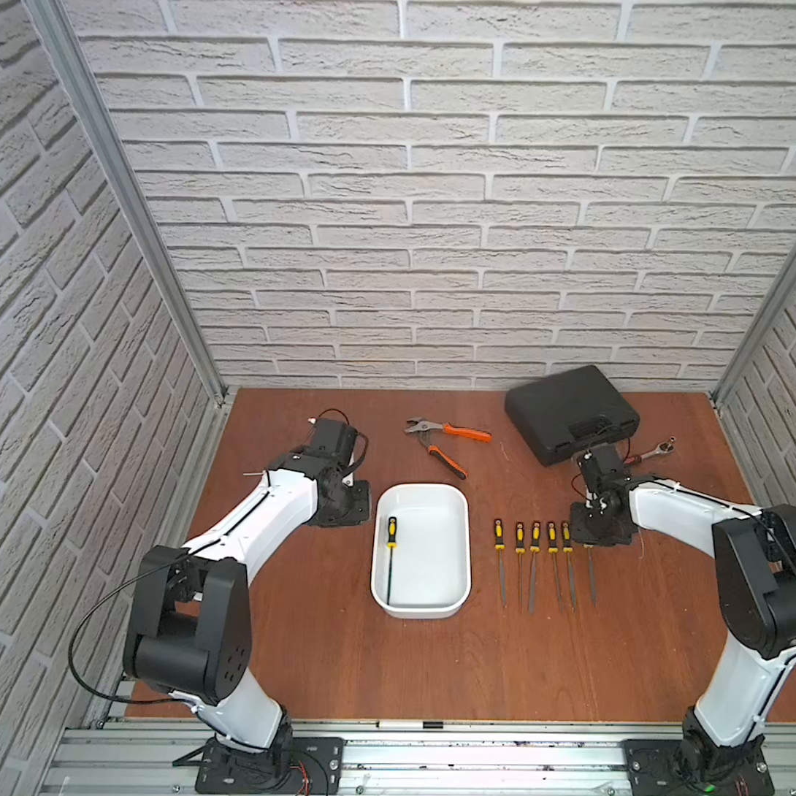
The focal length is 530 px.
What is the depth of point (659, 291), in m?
1.07
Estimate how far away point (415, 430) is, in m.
1.15
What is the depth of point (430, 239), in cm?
98.3
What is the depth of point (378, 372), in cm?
123.6
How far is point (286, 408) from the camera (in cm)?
120.7
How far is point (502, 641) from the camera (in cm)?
87.3
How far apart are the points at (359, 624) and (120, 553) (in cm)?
42.7
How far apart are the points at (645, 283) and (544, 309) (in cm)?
20.2
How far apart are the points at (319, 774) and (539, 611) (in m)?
0.42
